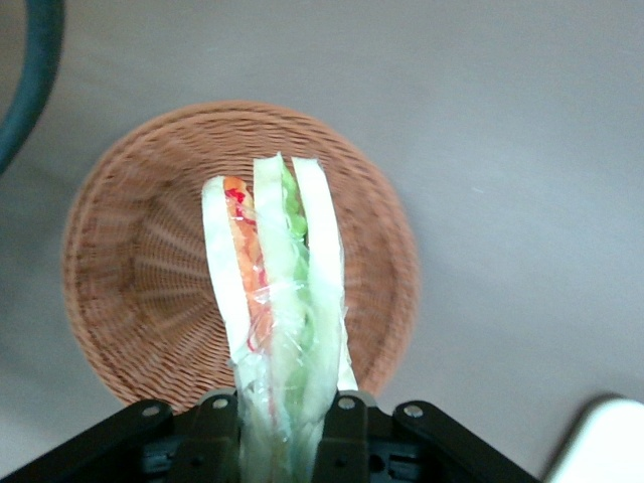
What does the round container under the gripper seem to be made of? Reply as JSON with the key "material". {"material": "wicker"}
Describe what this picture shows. A black gripper holds a sandwich in clear wrap above a round brown wicker basket on a plain grey surface.
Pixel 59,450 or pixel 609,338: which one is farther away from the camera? Pixel 609,338
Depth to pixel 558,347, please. About 37.1 cm
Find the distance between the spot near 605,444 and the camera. About 37.7 cm
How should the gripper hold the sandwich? Gently, without squashing it
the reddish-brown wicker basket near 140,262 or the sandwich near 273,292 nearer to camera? The sandwich
